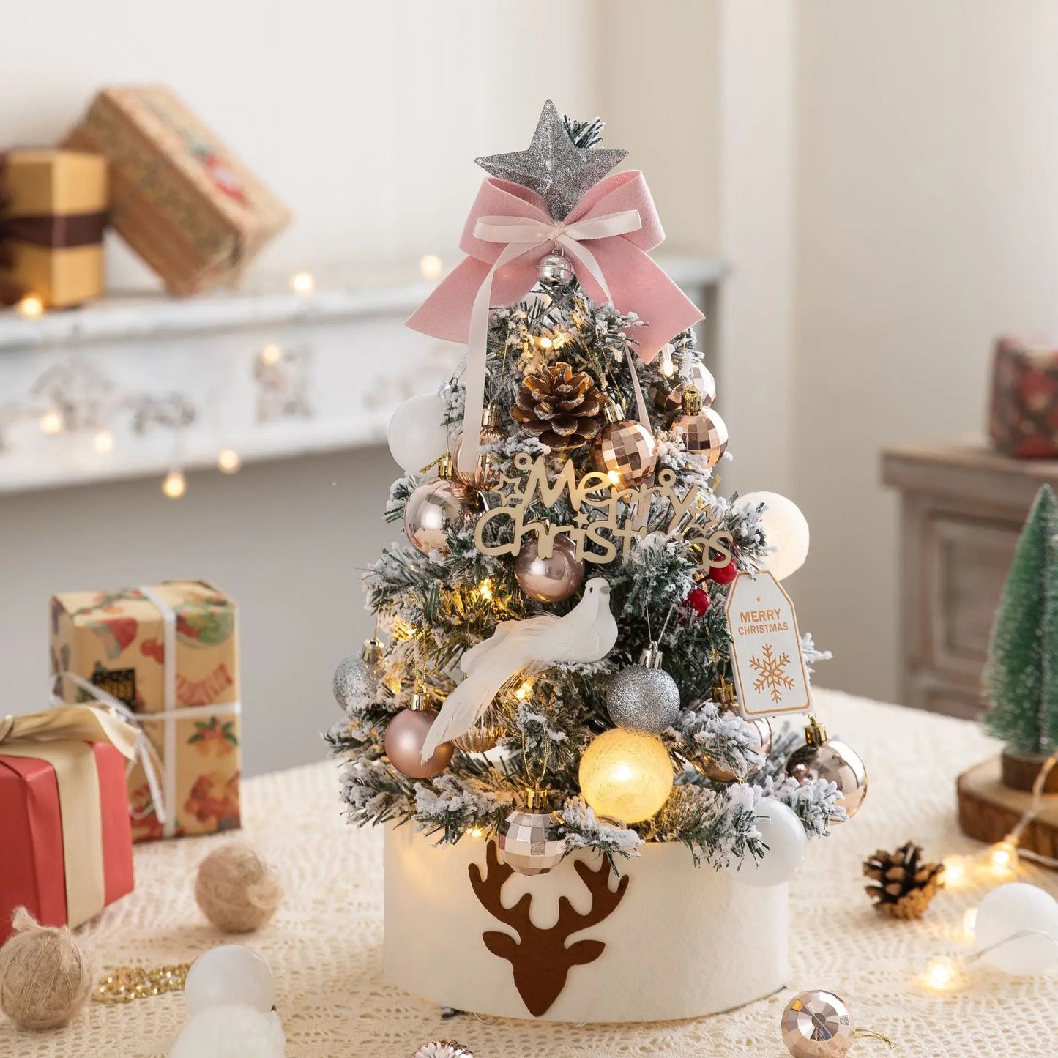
Q1. I'd like to know the width of the rose gold matte bauble at <829, 766>.
A1. 1.5in

Q2. I'd like to know the width of the pink velvet bow at <522, 258>.
A2. 5.1in

Q3. I'd like to know the width of the silver glitter star tree topper at <554, 164>.
A3. 2.7in

